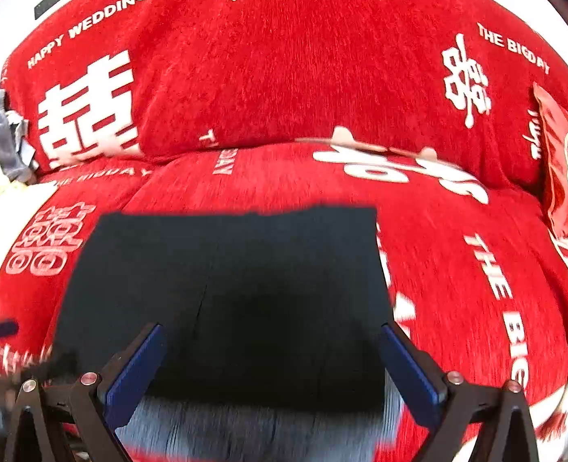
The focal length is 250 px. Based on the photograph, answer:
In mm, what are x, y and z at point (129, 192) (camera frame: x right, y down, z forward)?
(-298, -80, 419)

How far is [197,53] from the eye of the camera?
0.368m

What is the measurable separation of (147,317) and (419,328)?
224 millimetres

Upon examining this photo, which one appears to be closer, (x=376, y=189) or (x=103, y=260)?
(x=103, y=260)

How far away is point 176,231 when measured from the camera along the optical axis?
204mm

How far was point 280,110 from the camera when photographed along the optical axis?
0.418 m

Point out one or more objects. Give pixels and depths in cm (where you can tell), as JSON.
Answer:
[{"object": "folded black pants", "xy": [233, 285]}, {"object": "red sofa cover", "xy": [277, 77], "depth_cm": 38.1}]

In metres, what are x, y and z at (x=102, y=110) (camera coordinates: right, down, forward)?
(-0.407, -0.289, 0.416)

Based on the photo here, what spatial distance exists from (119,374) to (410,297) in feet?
0.779

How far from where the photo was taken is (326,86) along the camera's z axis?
0.385 meters

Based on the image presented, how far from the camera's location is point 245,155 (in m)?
0.454

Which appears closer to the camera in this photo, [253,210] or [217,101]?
[253,210]

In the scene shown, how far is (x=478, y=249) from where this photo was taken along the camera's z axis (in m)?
0.266

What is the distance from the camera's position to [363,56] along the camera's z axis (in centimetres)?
35.0

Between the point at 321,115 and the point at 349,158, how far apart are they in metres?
0.093

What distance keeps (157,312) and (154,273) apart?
0.118ft

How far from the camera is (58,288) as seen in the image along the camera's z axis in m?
0.236

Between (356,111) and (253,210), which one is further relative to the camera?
(356,111)
